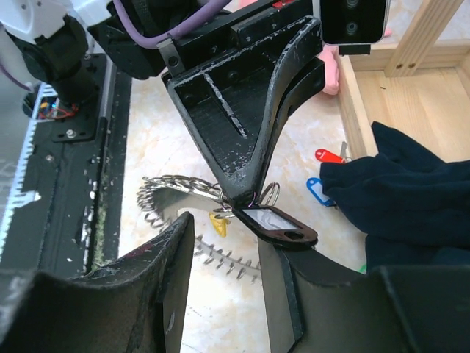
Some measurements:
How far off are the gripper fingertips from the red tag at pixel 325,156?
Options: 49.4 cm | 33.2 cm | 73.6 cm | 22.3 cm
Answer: 33.2 cm
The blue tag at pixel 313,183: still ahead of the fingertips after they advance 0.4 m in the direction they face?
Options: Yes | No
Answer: No
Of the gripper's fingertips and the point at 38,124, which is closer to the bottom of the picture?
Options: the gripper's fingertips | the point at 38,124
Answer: the gripper's fingertips
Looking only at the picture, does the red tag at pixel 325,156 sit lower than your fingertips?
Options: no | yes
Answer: no
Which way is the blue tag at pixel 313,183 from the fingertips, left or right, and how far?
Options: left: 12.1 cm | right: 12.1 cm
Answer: right: 12.1 cm
